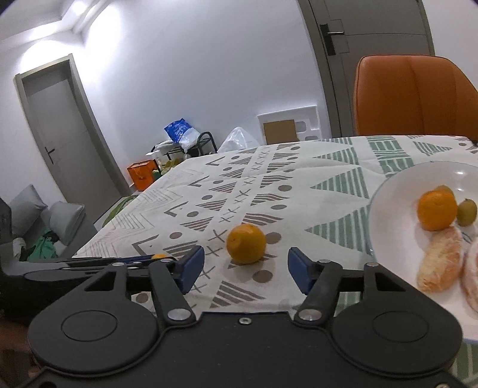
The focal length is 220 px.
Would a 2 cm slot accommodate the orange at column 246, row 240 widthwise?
no

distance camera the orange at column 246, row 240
Looks like 20 cm.

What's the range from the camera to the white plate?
It's 16 cm away.

